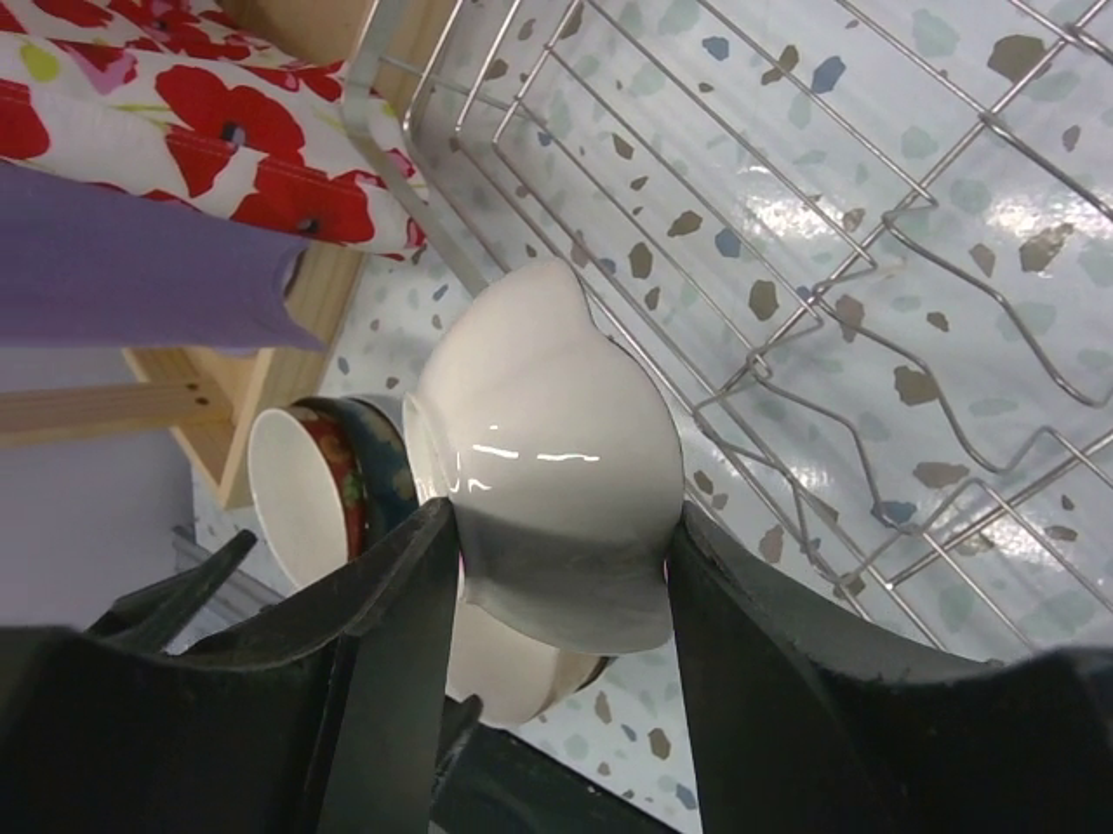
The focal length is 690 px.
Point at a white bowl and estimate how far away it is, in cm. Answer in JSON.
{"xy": [534, 421], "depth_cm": 13.3}
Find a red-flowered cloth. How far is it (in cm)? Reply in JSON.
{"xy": [136, 96], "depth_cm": 24.2}
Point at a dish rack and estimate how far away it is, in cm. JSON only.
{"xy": [832, 209], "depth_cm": 30.0}
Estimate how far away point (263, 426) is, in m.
0.409
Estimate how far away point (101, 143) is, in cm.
23.4
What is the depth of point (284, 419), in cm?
39.8
